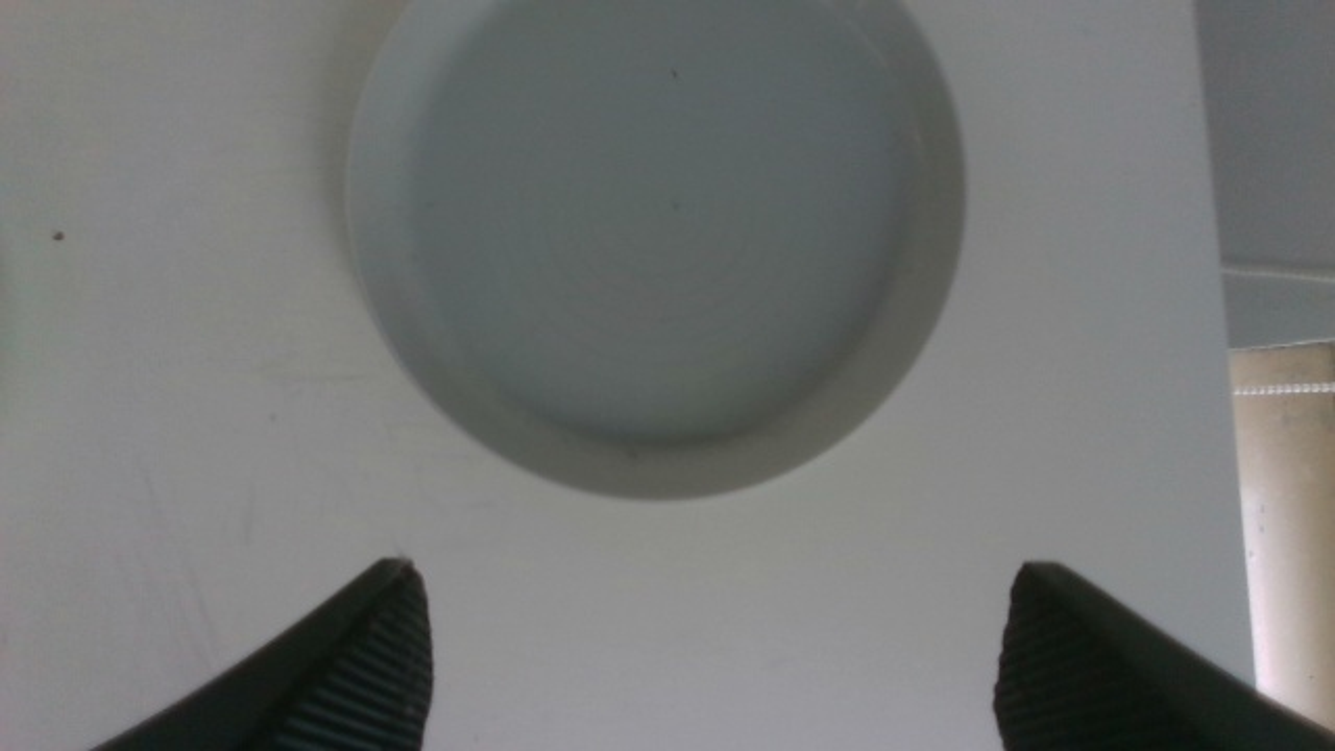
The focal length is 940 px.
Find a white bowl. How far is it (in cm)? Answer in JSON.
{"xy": [656, 174], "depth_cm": 30.1}
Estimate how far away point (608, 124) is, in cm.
30.1
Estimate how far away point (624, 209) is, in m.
0.301
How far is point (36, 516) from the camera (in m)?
0.306
